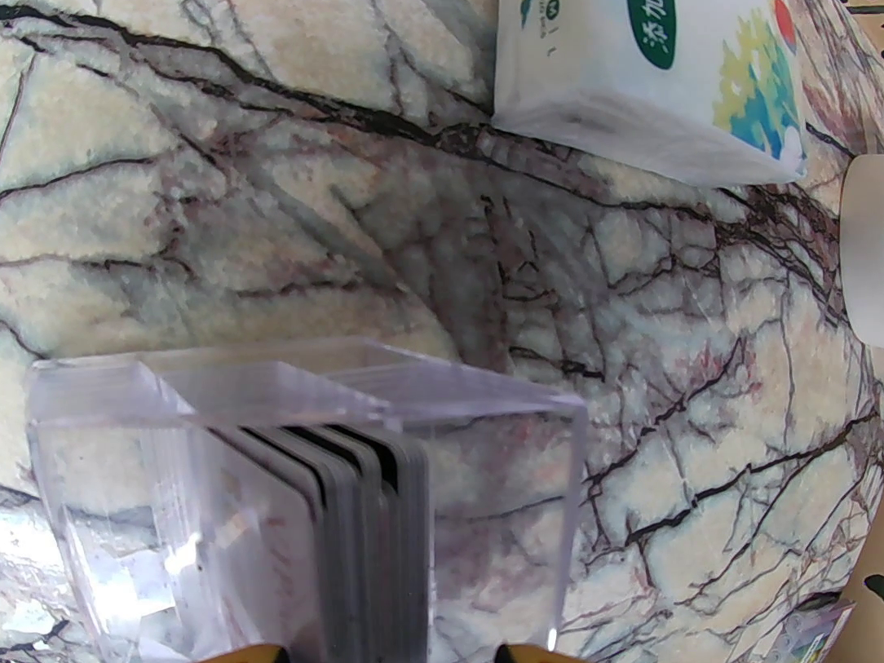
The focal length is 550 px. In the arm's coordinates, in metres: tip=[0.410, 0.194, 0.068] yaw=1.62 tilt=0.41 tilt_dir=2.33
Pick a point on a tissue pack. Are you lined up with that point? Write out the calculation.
Tissue pack: at (647, 51)
Where the gripper would land: (411, 627)
Offset right in the image: about 0.058 m
Offset up in the image: about 0.109 m
Image right, in the arm's axes = (cos(yaw), sin(yaw)) = (cos(1.62), sin(1.62)) = (-0.049, 0.999)
Image up, in the arm's axes = (-sin(yaw), cos(yaw)) = (-0.999, -0.049)
Move = offset right * image right + offset up * image up = 0.058 * (-0.049, 0.999) + 0.109 * (-0.999, -0.049) = (-0.112, 0.053) m
New position = tip + move = (0.410, 0.194) + (-0.112, 0.053) = (0.298, 0.247) m
Length of the move = sqrt((-0.112)^2 + 0.053^2) = 0.124 m
Lined up (within 0.02 m)? 0.124 >= 0.02, so no
